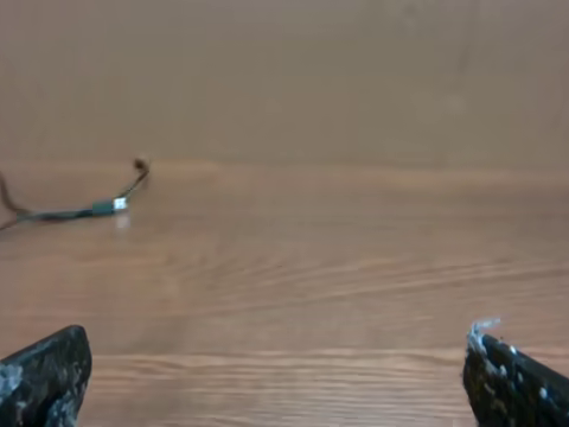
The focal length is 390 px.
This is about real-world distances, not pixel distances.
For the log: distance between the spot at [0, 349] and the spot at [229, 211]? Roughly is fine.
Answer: 10 inches
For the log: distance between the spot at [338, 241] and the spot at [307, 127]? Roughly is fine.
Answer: 9 inches
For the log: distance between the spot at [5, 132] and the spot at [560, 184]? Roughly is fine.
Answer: 34 inches
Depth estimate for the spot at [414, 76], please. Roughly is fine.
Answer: 23 inches
